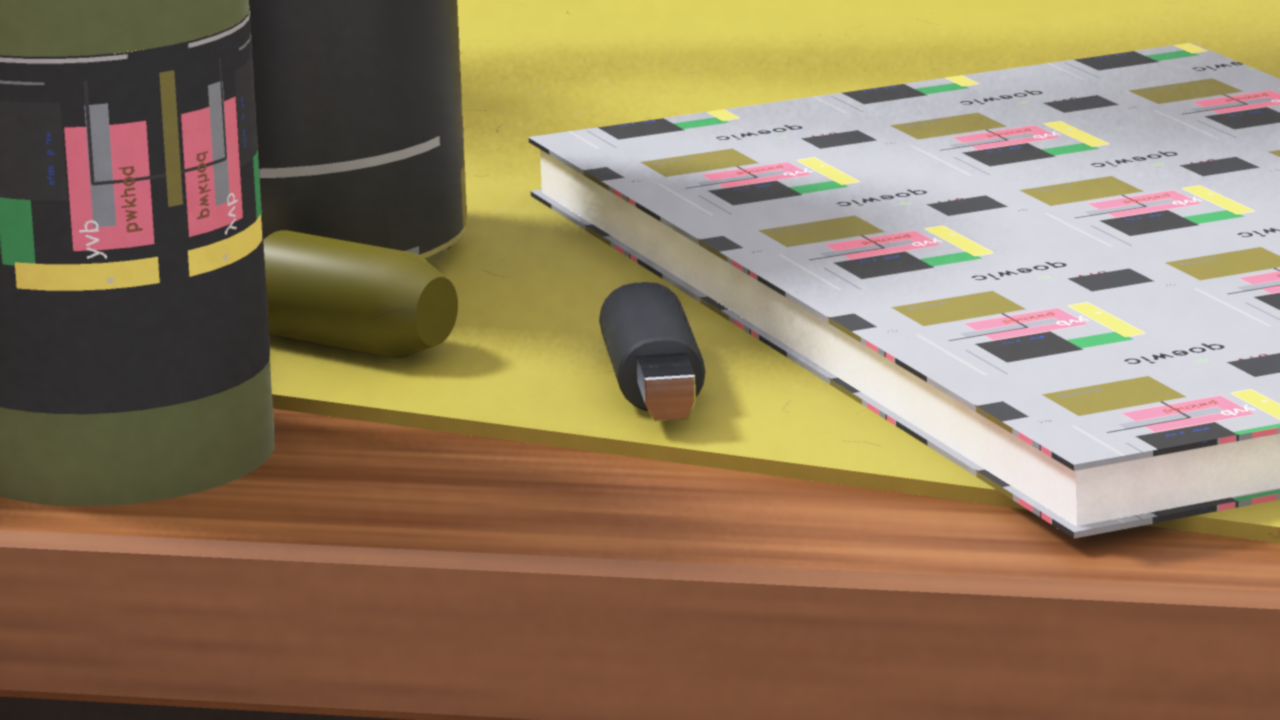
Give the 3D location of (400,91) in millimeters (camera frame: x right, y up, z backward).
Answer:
(-42, 47, -766)

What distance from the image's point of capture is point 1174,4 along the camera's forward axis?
3.146 ft

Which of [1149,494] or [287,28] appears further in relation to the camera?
[287,28]

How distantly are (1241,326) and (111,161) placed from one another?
0.181 meters

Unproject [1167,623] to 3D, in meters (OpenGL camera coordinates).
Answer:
(0.076, -0.038, -0.632)

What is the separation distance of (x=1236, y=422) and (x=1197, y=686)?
45 millimetres

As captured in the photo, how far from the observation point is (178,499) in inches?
26.81

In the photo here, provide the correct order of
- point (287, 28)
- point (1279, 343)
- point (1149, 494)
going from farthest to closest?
1. point (287, 28)
2. point (1279, 343)
3. point (1149, 494)

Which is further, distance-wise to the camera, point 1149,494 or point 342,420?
point 342,420

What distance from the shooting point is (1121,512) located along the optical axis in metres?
0.650

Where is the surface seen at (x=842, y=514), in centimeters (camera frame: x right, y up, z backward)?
(3.1, -2.3, -66.5)

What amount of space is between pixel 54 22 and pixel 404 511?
3.59 inches

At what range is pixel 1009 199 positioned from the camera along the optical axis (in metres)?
0.775

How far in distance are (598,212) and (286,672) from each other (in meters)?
0.163

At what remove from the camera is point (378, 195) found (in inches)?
30.21

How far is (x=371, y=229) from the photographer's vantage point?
0.768 m

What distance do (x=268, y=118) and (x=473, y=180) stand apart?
90 mm

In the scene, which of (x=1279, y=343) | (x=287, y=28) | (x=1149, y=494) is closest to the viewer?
(x=1149, y=494)

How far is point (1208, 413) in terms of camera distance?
661 mm

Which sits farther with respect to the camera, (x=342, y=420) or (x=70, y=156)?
(x=342, y=420)

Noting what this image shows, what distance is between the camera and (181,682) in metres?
0.670

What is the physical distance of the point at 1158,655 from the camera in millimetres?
634

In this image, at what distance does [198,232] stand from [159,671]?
0.067m
